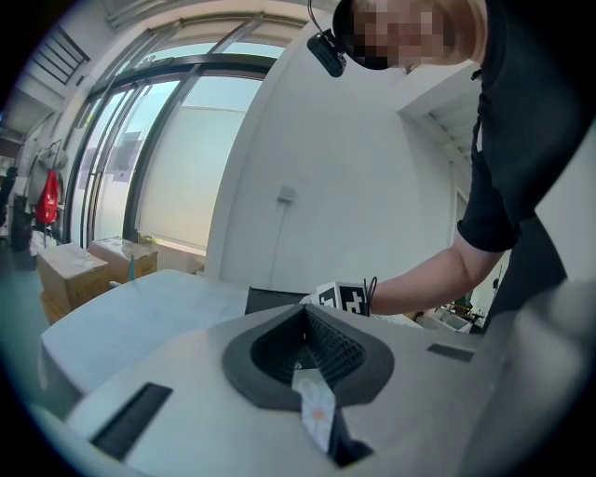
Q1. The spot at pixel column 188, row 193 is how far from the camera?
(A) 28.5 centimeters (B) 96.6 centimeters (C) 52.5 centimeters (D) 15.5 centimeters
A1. (B) 96.6 centimeters

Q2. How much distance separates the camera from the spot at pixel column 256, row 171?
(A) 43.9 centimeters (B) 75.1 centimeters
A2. (B) 75.1 centimeters

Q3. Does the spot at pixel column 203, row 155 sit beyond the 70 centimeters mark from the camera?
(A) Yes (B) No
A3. (A) Yes

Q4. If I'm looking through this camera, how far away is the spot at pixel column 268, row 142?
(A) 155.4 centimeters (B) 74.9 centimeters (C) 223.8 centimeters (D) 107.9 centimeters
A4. (B) 74.9 centimeters

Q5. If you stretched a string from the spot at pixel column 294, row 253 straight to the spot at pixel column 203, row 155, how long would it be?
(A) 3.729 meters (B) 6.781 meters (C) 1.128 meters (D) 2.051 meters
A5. (C) 1.128 meters

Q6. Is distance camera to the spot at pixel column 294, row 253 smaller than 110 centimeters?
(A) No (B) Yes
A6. (B) Yes

